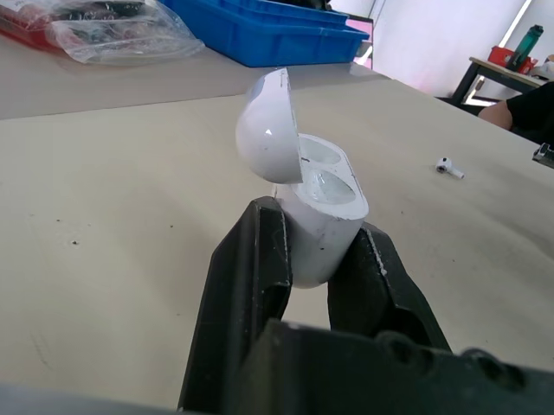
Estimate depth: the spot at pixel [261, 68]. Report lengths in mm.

Depth: 493mm.

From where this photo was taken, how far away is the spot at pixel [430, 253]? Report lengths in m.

I'd say 0.233m.

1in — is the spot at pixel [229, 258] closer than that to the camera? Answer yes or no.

No

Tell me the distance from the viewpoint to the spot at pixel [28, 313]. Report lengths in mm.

That's 133mm.

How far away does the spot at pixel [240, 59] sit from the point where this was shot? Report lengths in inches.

Close to 18.8in.

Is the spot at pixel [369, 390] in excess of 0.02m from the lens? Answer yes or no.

Yes

